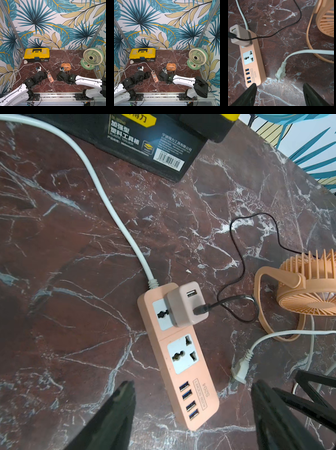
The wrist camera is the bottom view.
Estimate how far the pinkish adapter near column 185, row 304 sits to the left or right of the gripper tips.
The off-center distance of the pinkish adapter near column 185, row 304 from the gripper centerline is 0.7 cm to the left.
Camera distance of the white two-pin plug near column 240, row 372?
The camera sees the white two-pin plug near column 240, row 372 at a depth of 26.7 cm.
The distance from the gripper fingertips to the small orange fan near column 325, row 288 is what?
The distance from the fingertips to the small orange fan near column 325, row 288 is 25.0 cm.
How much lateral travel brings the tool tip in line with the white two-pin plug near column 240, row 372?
Measured sideways from the fingers, the position of the white two-pin plug near column 240, row 372 is 6.8 cm to the right.
